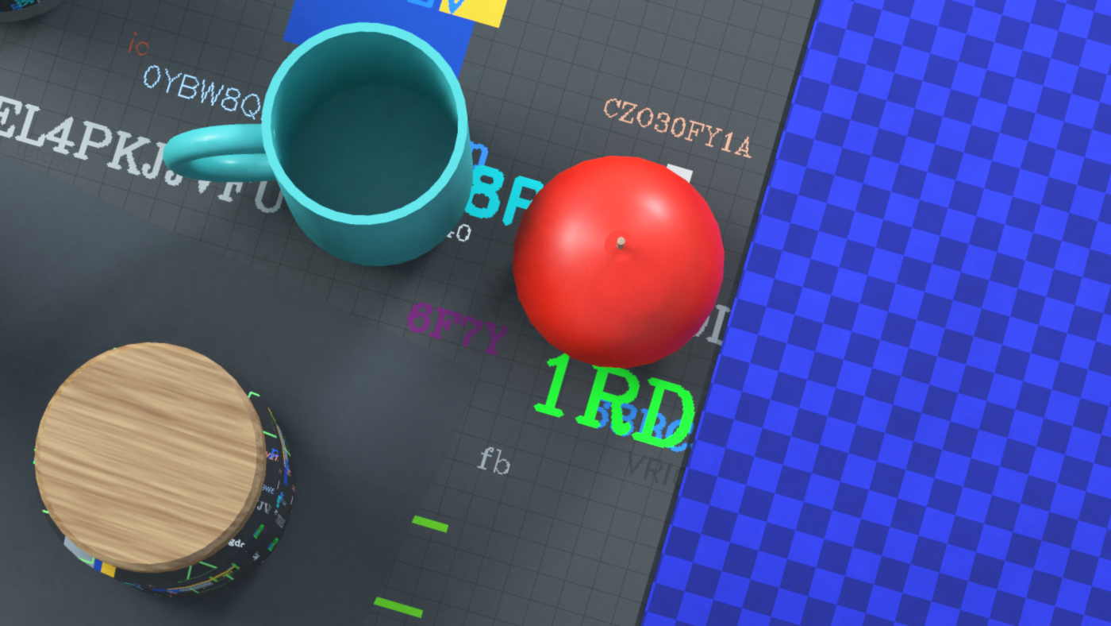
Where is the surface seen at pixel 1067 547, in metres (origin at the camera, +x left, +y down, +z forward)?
(-0.322, 0.147, 2.062)

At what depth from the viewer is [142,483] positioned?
1.042 metres

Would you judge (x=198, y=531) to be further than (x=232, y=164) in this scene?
No

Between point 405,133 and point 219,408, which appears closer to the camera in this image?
point 219,408

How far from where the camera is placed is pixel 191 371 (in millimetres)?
1048

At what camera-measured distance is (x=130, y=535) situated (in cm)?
104.0

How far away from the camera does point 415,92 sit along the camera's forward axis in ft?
3.809

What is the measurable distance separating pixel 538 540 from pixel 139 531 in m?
0.163

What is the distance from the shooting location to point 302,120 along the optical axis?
115.3cm

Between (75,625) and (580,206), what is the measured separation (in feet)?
0.755

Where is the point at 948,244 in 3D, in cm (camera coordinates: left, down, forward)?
(-25.1, -4.4, 209.0)

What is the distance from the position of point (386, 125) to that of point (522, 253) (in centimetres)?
8.4

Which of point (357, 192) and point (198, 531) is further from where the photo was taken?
point (357, 192)

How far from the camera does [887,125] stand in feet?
6.893

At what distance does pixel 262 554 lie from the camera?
111.6 centimetres

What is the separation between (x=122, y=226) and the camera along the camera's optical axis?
3.798 ft

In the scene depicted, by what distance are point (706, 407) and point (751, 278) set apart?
0.088 meters
